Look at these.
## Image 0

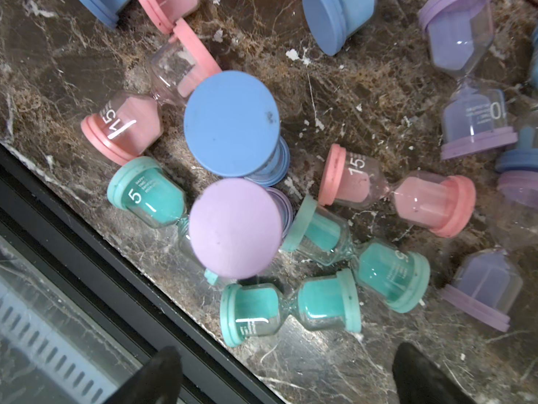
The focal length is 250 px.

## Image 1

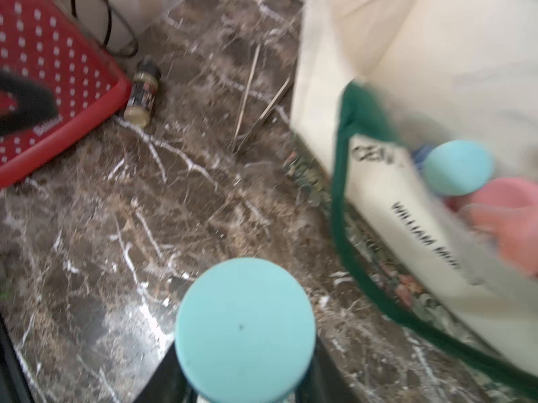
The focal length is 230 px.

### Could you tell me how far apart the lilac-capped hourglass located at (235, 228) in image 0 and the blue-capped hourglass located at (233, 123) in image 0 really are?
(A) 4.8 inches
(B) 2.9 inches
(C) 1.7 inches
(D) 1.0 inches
C

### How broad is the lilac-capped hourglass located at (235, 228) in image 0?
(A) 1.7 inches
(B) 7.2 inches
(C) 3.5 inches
A

